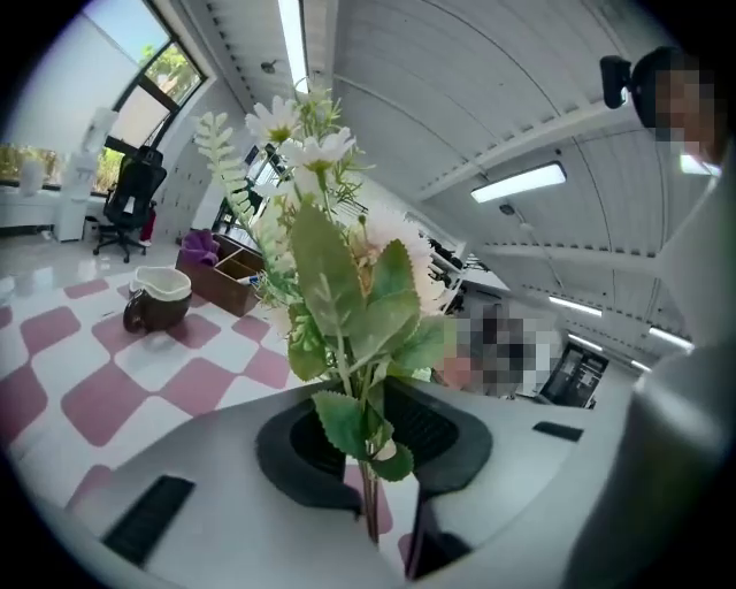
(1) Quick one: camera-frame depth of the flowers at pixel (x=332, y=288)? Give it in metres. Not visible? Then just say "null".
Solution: 0.1 metres.
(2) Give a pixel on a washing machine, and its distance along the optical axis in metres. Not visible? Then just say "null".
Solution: null
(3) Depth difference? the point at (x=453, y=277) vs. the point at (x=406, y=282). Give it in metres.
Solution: 3.1 metres.
